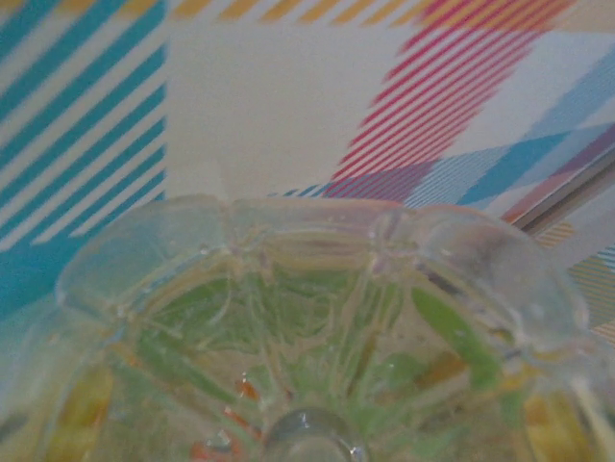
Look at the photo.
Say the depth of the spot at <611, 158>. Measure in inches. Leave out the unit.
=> 18.4
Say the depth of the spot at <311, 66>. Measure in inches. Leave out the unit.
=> 4.8
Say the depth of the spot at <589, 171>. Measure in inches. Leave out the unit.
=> 19.2
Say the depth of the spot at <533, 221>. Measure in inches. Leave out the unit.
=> 22.5
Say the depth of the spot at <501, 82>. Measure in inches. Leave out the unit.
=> 7.7
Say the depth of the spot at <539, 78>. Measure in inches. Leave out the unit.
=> 8.4
